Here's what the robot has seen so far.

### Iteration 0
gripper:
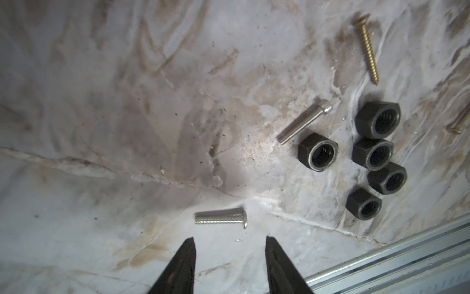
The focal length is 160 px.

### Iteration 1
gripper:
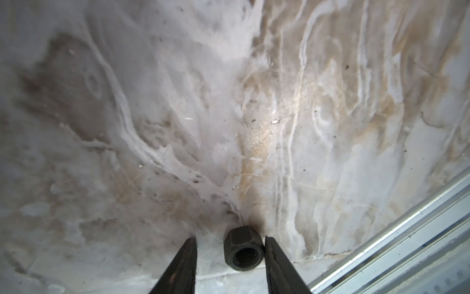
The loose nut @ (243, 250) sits 96 mm from the camera.
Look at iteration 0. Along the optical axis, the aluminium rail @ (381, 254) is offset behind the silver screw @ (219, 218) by 54 mm.
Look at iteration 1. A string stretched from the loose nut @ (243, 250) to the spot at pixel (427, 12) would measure 134 mm.
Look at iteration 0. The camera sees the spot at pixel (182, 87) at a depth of 89 mm.
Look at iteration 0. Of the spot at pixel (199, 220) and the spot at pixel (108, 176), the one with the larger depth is the spot at pixel (199, 220).
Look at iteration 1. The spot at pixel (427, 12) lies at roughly 70 mm from the camera.
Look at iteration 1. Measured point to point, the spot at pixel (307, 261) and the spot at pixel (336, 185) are 60 mm apart.
